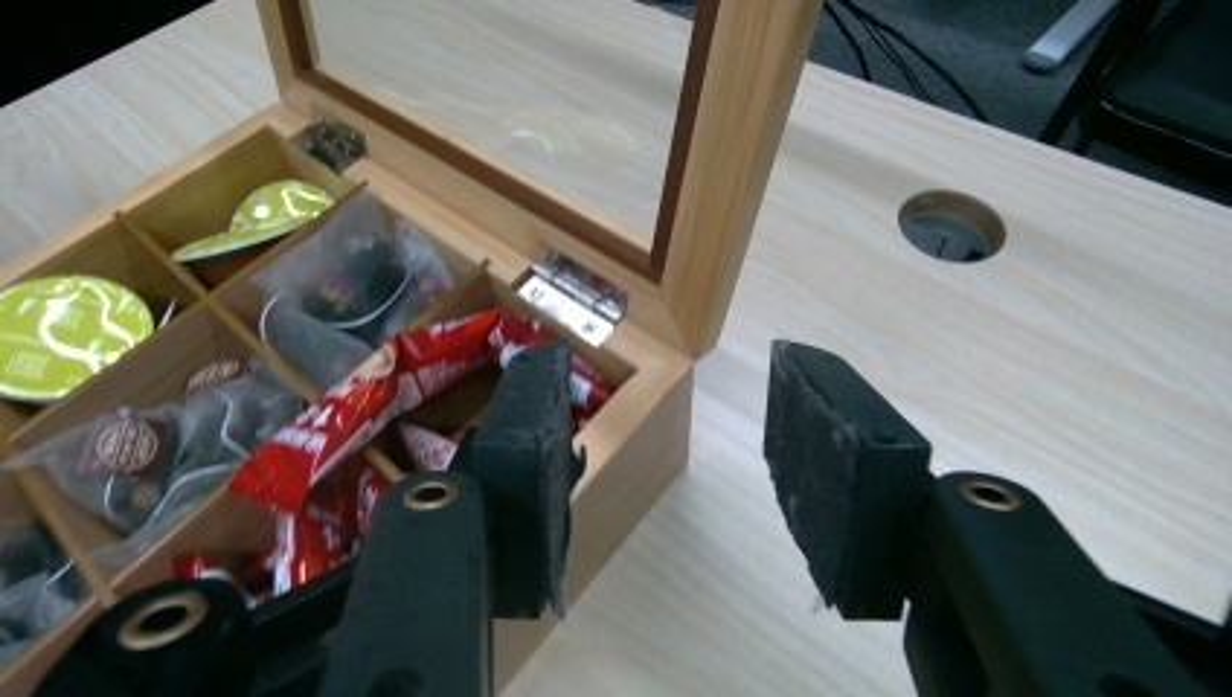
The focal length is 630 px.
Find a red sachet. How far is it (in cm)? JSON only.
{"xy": [434, 355], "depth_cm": 19.6}
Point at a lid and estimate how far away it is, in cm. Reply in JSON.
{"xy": [605, 106], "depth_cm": 38.1}
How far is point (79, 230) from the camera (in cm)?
24.1
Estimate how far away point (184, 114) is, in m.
0.408
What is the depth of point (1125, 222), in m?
0.304
